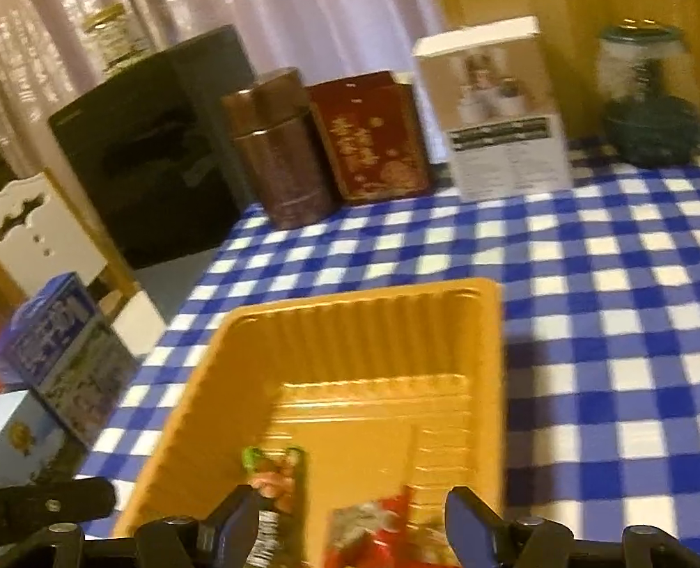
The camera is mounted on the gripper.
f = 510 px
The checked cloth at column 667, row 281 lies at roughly 375 mm from the camera.
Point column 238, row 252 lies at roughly 671 mm from the camera.
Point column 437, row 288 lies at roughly 361 mm from the camera.
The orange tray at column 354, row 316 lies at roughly 381 mm from the camera.
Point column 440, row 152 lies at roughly 659 mm from the camera.
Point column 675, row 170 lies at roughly 511 mm from the camera.
